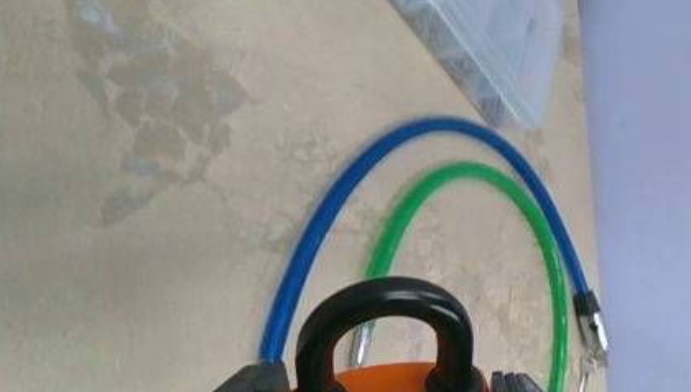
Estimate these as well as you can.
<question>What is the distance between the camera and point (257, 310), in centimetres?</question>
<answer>40.5 centimetres, roughly.</answer>
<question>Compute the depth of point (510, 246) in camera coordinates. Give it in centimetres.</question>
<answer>The depth is 62.2 centimetres.</answer>
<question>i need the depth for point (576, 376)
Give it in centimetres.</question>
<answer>69.7 centimetres.</answer>
